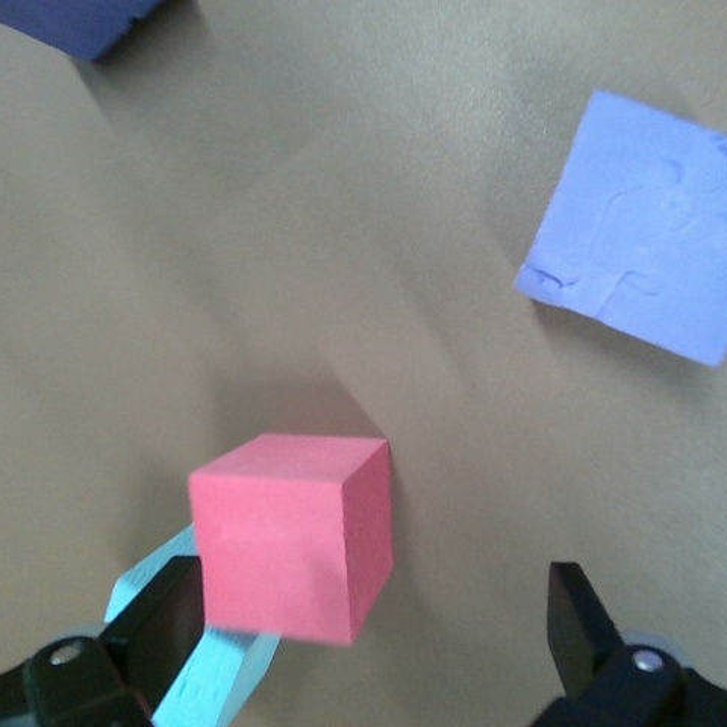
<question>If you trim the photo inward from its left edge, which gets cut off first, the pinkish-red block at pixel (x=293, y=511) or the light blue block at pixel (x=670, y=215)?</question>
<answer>the pinkish-red block</answer>
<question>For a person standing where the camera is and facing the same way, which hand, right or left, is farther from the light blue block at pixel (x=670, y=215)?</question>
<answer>left</answer>
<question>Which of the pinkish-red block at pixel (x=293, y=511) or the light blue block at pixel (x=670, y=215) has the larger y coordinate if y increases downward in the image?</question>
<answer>the pinkish-red block</answer>
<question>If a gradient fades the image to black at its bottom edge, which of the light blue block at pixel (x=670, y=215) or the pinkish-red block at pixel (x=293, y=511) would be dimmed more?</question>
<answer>the pinkish-red block</answer>
